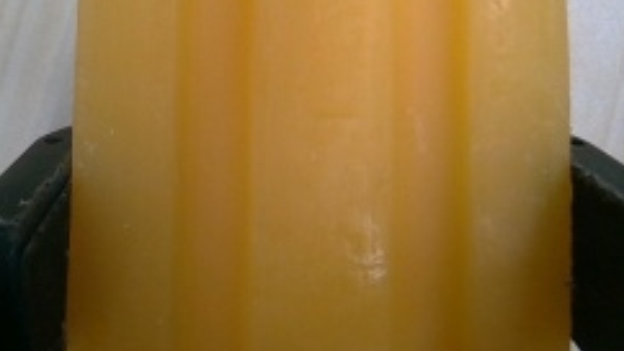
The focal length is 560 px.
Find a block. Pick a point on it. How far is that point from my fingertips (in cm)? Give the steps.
Where the fingertips would meet: pixel (303, 158), depth: about 11.4 cm
Block: pixel (315, 161), depth: about 7.4 cm
Ahead = object depth - fingertip depth = 7.4 - 11.4 = -4.0 cm
Right of the fingertips: about -0.2 cm
Down from the fingertips: about -0.2 cm
Total distance = sqrt(ahead^2 + right^2 + down^2) = sqrt((-4.0)^2 + (-0.2)^2 + (-0.2)^2) = 4.0 cm
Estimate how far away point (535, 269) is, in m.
0.075
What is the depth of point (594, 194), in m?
0.076
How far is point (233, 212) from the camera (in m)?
0.074
